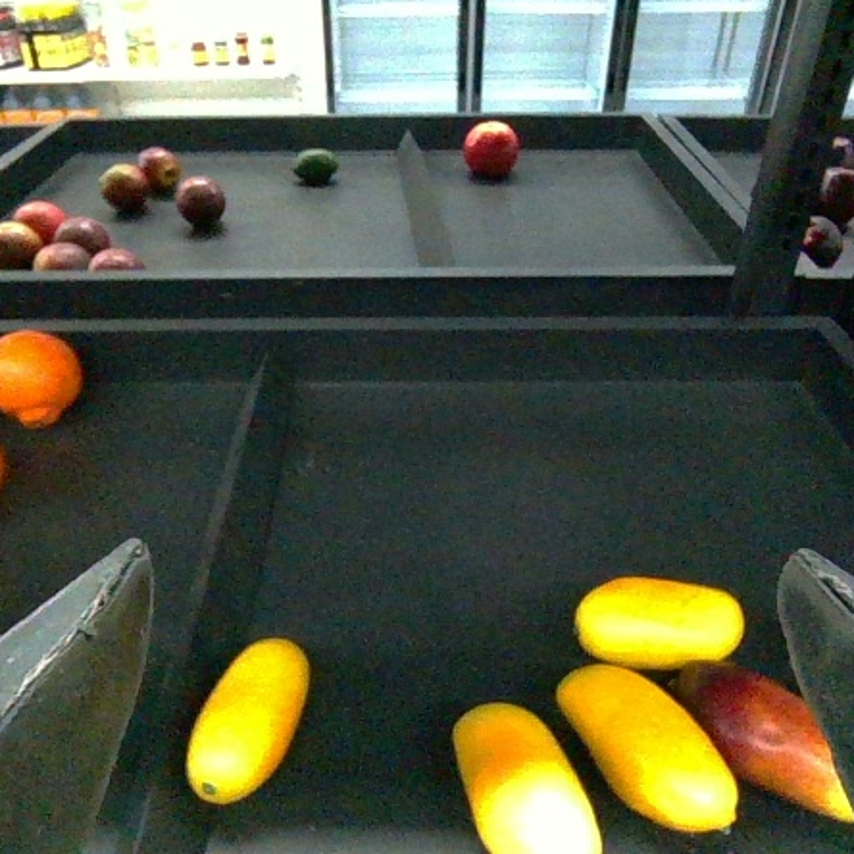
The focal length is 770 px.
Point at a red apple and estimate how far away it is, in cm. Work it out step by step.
Location: (493, 149)
Opposite edges: (483, 180), (497, 122)
Apparent size = √((497 - 483)² + (180 - 122)²) = 60 px
True size ≈ 10.5 cm
Distance from the camera = focal length · true size / apparent size = 770 · 10.5 / 60 = 134.8 cm
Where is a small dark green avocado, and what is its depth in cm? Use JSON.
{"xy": [314, 164], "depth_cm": 139.0}
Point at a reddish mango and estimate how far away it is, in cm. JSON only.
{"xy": [766, 733], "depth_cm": 45.9}
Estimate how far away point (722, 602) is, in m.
0.541
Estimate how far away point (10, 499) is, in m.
0.703
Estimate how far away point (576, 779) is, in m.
0.446
